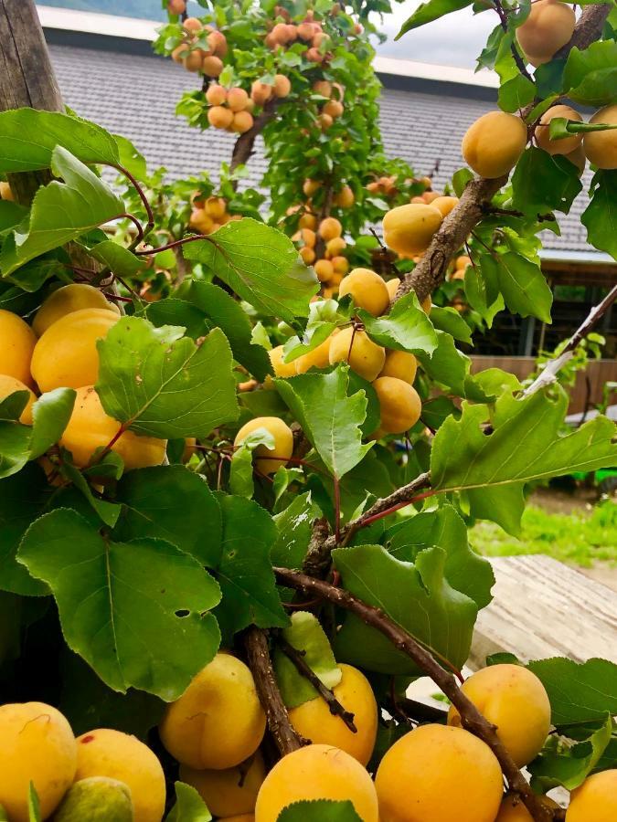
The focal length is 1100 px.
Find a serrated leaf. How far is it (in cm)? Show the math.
Location: (126, 604)
Edges: (31, 525), (203, 666)
Apparent span = sqrt((203 - 31)^2 + (666 - 525)^2) = 222 px
Actual span: about 9.4 cm
Distance = focal length * actual span / apparent span = 1100 * 9.4 / 222 = 46.6 cm
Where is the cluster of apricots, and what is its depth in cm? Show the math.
Location: (200, 48)
Edges: (186, 19), (215, 76)
Apparent span = sqrt((215 - 186)^2 + (76 - 19)^2) = 64 px
Actual span: about 12.8 cm
Distance = focal length * actual span / apparent span = 1100 * 12.8 / 64 = 220.0 cm
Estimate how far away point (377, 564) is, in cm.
50.0
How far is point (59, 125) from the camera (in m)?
0.525
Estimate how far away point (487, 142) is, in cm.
71.4
